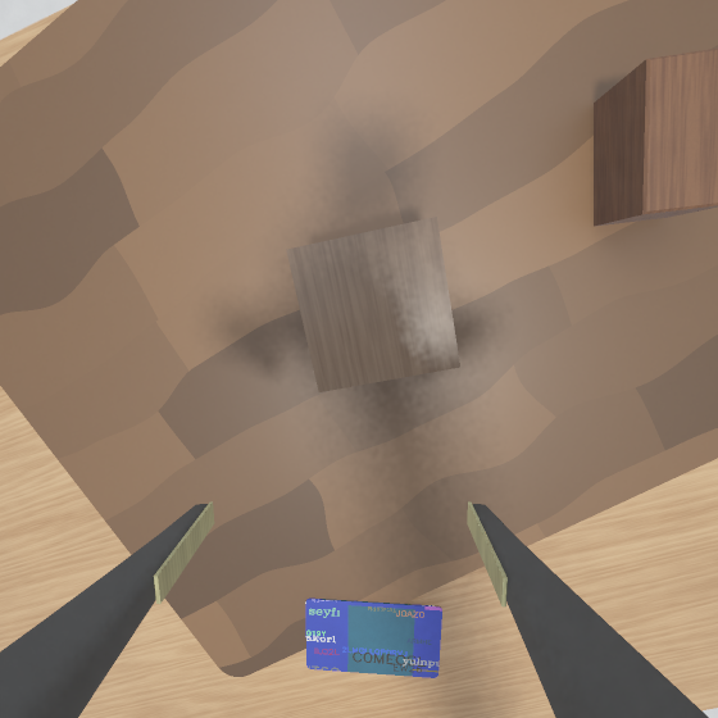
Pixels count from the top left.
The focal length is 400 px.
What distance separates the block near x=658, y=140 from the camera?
15 centimeters
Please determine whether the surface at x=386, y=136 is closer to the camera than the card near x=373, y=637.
yes
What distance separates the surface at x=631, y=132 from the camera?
16 centimeters
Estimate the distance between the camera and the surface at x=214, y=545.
25 centimeters
